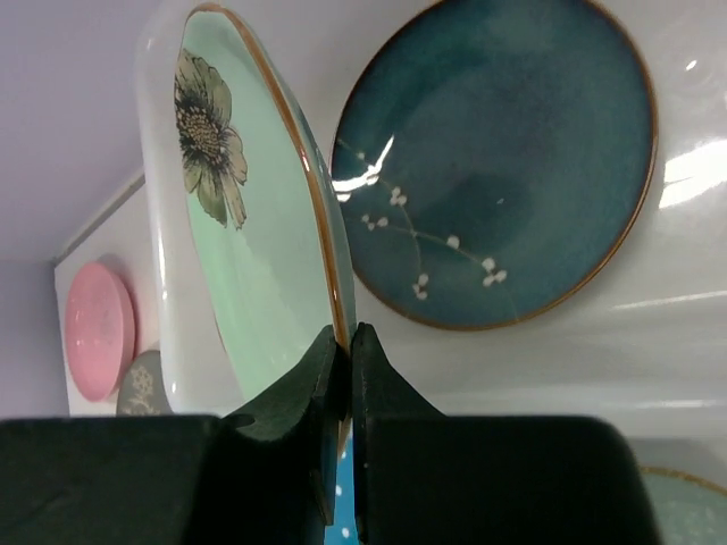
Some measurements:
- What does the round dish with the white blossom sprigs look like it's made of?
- Glazed ceramic
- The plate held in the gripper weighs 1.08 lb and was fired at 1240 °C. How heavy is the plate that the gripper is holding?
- 1.08 lb
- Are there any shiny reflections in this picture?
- Yes, bright glare spots show on the dark blue-green plate and on the glossy white surface around it.
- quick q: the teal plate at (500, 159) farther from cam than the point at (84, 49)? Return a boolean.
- false
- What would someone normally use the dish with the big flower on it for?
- It is normally used for serving or eating food.
